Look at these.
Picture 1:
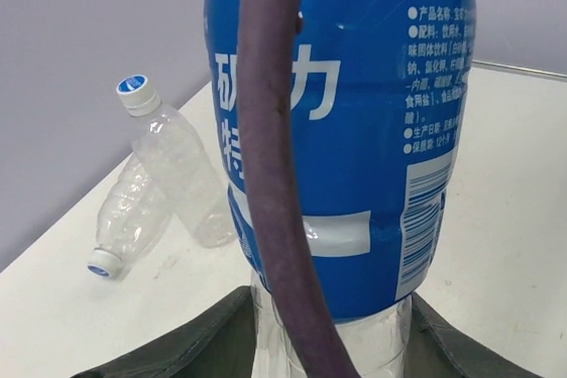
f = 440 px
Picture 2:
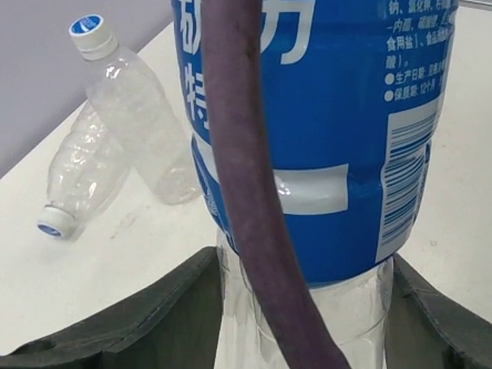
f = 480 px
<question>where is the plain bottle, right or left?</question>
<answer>left</answer>
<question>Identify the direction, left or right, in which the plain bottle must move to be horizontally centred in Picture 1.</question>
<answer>right</answer>
